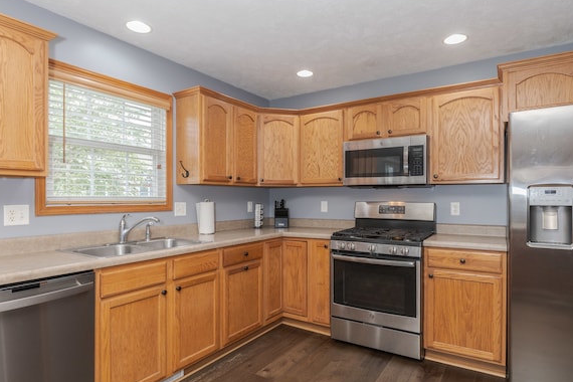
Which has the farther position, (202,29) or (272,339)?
(272,339)

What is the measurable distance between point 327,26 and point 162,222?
6.67ft

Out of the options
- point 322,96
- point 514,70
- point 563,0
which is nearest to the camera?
point 563,0

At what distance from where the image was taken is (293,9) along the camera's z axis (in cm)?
223

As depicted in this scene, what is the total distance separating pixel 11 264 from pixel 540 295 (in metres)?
3.05

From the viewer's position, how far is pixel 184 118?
3.00 meters

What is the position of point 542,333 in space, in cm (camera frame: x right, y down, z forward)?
(163, 91, 209)

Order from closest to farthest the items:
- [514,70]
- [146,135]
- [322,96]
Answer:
[514,70] < [146,135] < [322,96]

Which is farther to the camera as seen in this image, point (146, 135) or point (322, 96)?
point (322, 96)

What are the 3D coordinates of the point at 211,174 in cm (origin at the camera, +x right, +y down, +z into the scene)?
(-65, -14, 300)

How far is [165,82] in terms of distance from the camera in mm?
2995

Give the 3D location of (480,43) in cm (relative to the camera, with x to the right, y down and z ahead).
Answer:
(153, -116, 267)

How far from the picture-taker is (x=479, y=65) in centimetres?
301

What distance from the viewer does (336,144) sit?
11.3 ft

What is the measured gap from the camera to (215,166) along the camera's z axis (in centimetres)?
306

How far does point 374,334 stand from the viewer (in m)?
2.79

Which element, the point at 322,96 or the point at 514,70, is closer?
the point at 514,70

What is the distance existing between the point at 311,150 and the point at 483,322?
2178 millimetres

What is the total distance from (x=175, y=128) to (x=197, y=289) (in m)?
1.43

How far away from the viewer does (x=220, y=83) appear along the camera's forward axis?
11.8 ft

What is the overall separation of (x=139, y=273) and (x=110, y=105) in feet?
4.43

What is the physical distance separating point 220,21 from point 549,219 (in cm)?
254

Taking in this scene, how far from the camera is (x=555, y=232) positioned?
2088 millimetres
